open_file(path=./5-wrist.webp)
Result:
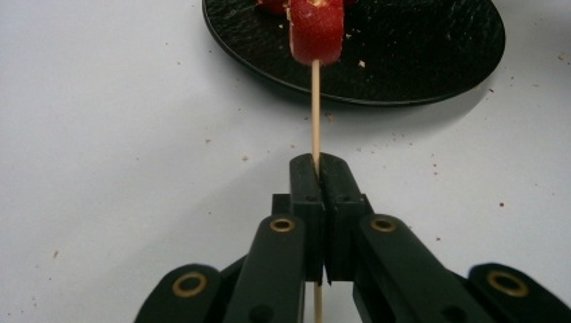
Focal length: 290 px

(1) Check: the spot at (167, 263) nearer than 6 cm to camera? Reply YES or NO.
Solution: NO.
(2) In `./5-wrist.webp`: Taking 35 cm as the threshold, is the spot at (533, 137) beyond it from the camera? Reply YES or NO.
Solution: NO.
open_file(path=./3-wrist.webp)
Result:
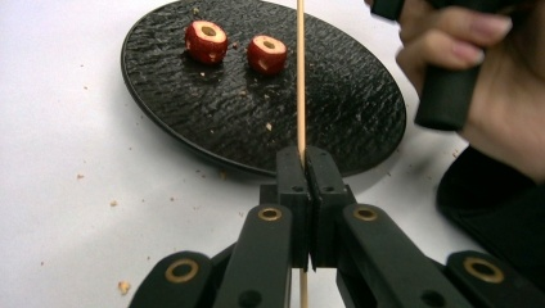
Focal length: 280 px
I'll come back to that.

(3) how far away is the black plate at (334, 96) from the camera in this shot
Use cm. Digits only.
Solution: 22.2
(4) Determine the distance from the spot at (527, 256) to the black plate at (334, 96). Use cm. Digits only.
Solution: 15.4
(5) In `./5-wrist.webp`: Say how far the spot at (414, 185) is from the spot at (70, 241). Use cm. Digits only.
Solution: 16.7
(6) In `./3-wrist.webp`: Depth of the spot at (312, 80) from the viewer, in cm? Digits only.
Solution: 23.1
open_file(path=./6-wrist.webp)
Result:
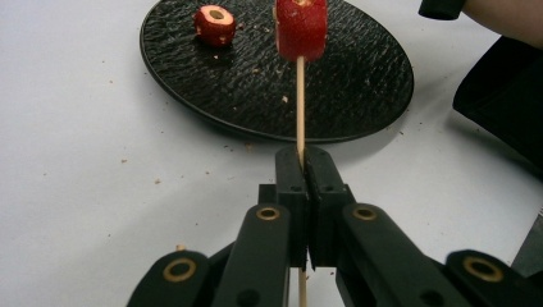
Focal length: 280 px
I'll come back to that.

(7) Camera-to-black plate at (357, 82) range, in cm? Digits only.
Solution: 21.6
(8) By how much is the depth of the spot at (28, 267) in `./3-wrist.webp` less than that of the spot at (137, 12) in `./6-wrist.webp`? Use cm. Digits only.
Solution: 13.4
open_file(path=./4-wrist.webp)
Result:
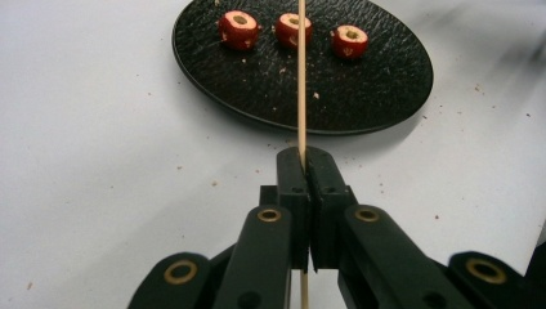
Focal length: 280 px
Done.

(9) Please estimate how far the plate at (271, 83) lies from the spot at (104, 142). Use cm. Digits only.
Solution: 11.8
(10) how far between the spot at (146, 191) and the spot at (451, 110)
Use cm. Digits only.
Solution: 23.7
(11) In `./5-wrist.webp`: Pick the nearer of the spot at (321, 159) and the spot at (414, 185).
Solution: spot at (321, 159)
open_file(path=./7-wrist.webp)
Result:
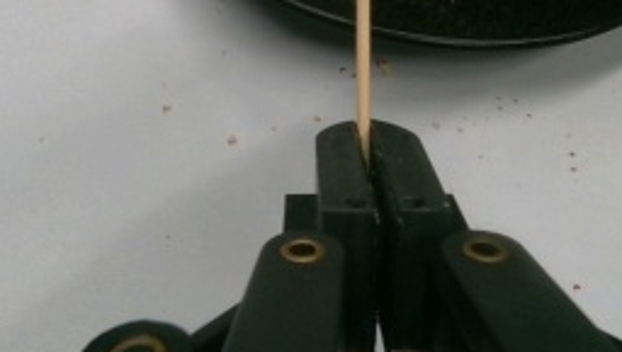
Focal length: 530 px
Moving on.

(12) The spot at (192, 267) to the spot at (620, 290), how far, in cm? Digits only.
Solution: 11.3
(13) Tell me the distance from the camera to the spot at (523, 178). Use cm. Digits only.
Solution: 15.7
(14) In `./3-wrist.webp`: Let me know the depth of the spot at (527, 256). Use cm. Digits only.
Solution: 15.6
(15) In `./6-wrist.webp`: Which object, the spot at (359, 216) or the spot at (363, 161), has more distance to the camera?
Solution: spot at (363, 161)
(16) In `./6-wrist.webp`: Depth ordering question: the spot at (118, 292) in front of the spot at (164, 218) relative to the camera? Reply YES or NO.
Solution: YES.
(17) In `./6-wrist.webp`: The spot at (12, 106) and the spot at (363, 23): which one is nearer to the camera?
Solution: spot at (12, 106)
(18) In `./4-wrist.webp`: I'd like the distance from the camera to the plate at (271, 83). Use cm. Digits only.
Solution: 20.7
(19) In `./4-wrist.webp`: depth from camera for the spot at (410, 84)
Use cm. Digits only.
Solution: 21.4
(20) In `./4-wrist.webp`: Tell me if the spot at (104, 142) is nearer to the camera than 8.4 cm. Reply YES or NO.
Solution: NO.
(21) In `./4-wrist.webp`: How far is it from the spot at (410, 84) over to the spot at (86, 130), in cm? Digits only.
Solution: 23.0
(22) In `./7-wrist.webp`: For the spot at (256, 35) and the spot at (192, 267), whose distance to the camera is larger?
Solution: spot at (256, 35)
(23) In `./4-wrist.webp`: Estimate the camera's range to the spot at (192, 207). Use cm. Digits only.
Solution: 15.4
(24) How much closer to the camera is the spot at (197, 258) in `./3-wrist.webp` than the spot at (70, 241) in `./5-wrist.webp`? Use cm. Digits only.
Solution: 6.9
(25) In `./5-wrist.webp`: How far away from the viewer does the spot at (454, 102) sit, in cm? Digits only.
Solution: 18.7
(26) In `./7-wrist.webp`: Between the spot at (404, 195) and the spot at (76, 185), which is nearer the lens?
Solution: spot at (404, 195)
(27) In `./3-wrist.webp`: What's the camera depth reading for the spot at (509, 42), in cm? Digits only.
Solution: 14.1
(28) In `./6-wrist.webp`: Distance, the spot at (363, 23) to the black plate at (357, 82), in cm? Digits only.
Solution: 8.1
